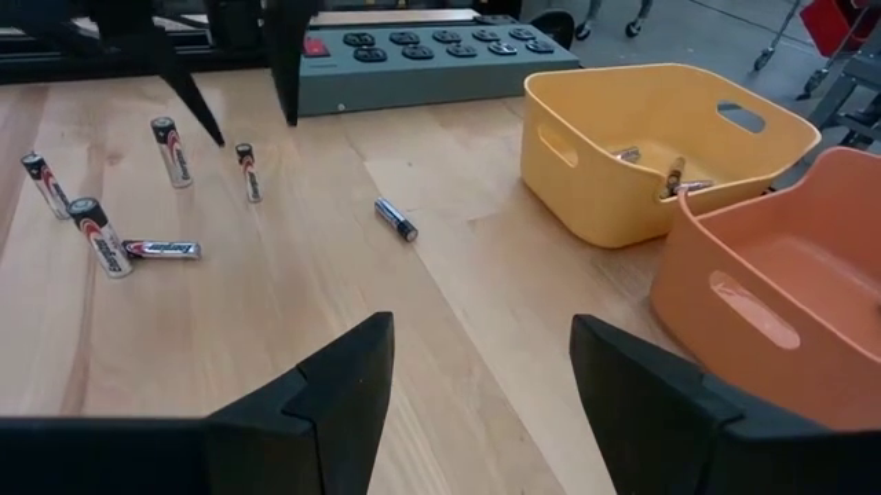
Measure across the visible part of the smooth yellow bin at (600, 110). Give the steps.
Real size ≈ 21.6 cm
Opposite edges: (520, 163), (815, 143)
Size in the image = √((815 - 520)² + (163 - 143)²) = 296 px
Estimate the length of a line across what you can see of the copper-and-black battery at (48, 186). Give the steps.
Real size ≈ 4.2 cm
Opposite edges: (28, 155), (68, 216)
Size in the image = √((68 - 28)² + (216 - 155)²) = 73 px
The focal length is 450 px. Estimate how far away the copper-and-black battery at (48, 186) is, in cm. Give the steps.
Distance = focal length · real size / size in the image = 450 · 4.2 / 73 = 25.9 cm
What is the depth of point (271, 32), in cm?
25.3
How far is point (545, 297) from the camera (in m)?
0.281
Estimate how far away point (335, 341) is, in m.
0.085
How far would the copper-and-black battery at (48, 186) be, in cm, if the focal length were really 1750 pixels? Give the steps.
Distance = focal length · real size / size in the image = 1750 · 4.2 / 73 = 100.7 cm
